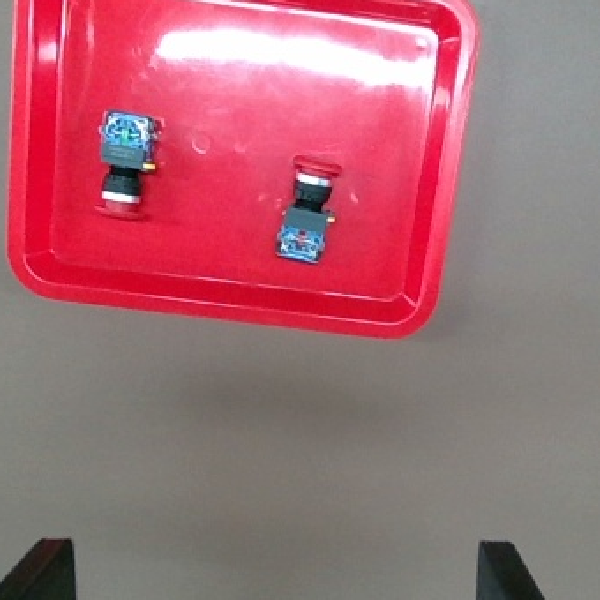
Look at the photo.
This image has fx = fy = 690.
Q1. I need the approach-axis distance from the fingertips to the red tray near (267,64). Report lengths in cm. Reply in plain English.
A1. Along where the gripper points, the separation between its tips and the red tray near (267,64) is 37.7 cm.

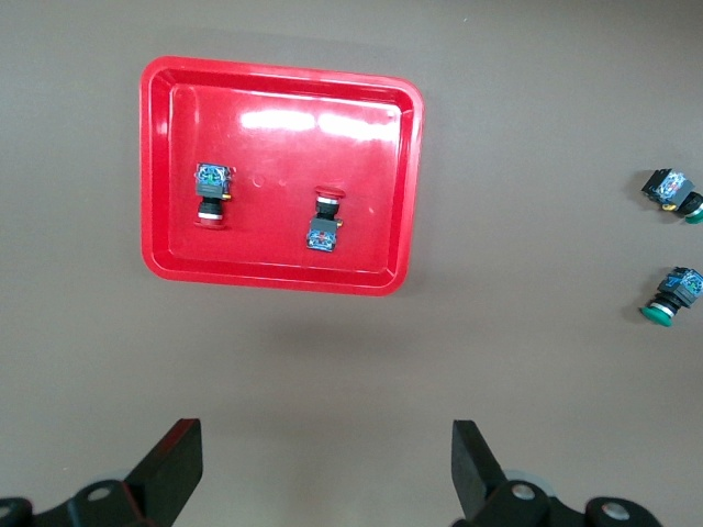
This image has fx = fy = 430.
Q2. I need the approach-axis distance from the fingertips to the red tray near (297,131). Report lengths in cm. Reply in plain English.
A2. Along where the gripper points, the separation between its tips and the red tray near (297,131) is 38.4 cm.

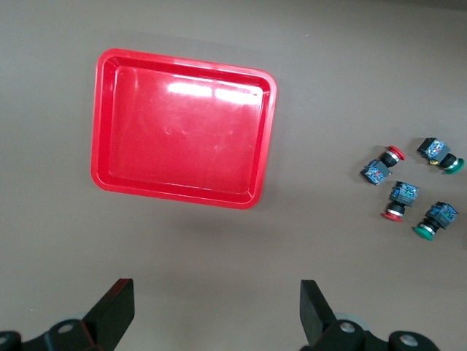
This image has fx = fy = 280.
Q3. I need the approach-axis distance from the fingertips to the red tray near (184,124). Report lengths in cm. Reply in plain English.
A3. Along where the gripper points, the separation between its tips and the red tray near (184,124) is 40.4 cm.

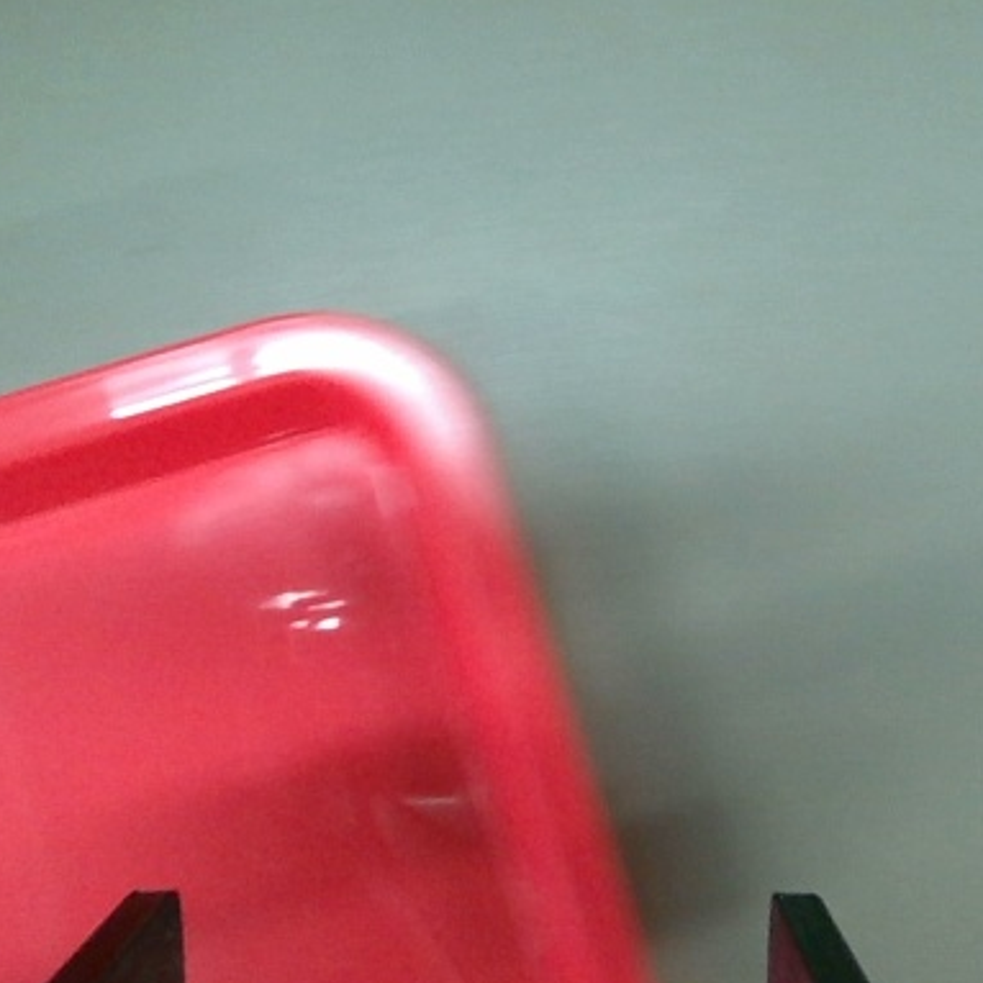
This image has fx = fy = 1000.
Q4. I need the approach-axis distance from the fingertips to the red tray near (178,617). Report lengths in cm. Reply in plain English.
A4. Along where the gripper points, the separation between its tips and the red tray near (178,617) is 8.1 cm.

